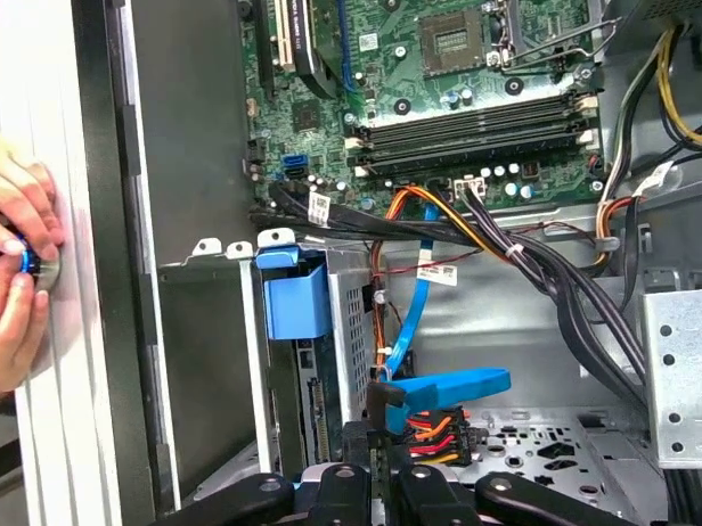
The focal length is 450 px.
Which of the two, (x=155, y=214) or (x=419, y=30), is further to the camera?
(x=419, y=30)

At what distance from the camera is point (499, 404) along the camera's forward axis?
32.6 centimetres

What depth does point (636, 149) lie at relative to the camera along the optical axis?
29.1cm

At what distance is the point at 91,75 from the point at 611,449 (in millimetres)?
329

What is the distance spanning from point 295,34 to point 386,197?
0.395 ft

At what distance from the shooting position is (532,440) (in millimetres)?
289

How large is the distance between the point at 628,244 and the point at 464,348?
13.8 cm

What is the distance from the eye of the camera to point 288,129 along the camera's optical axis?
0.34 meters

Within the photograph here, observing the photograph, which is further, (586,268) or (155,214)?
(586,268)

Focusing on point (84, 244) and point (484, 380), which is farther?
point (84, 244)

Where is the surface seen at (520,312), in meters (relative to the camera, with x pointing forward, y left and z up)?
(0.320, -0.120, -0.035)

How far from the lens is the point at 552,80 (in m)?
0.30

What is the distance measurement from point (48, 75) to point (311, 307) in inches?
16.29

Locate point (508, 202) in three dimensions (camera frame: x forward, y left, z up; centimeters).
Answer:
(30.5, -10.6, 4.1)

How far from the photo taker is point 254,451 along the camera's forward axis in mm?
264

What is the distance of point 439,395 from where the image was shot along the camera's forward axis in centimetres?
15.2

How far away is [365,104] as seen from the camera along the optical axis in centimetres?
33.0

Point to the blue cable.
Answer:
(413,310)
